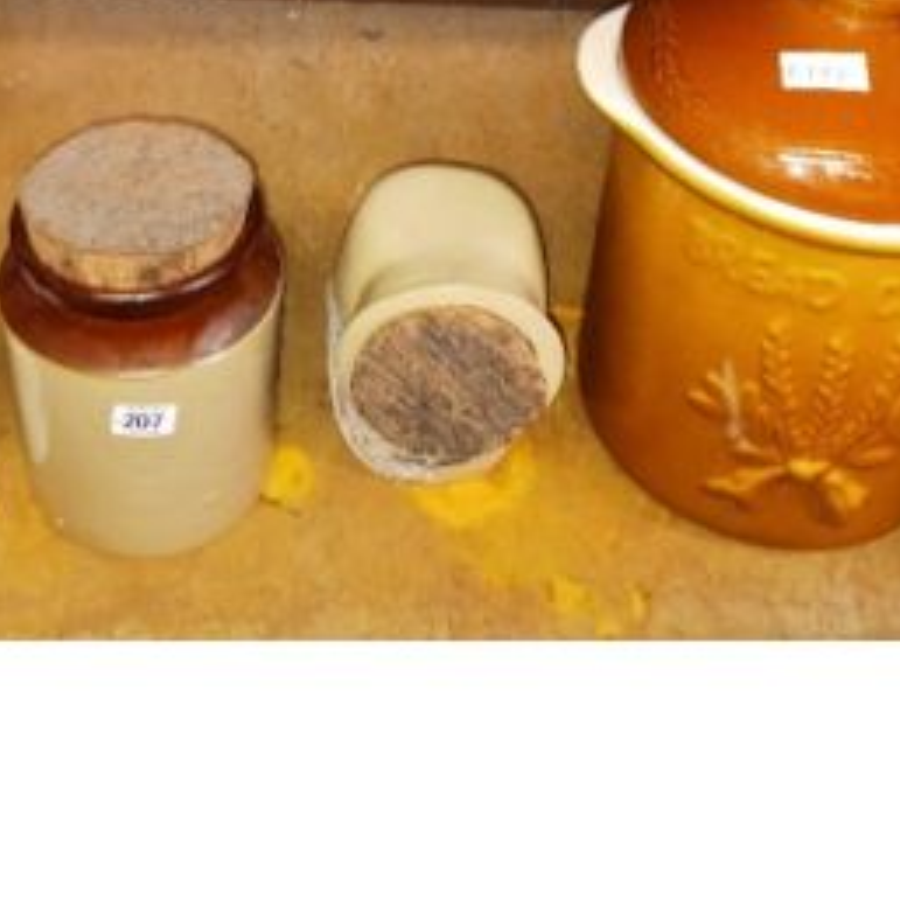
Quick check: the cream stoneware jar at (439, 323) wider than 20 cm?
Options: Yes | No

No

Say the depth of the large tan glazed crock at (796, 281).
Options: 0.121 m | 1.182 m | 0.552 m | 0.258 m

1.182 m

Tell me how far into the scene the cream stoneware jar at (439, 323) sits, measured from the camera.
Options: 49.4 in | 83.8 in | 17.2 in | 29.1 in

49.4 in

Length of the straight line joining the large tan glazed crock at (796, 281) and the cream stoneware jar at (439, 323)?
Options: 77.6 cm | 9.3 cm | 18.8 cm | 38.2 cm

18.8 cm

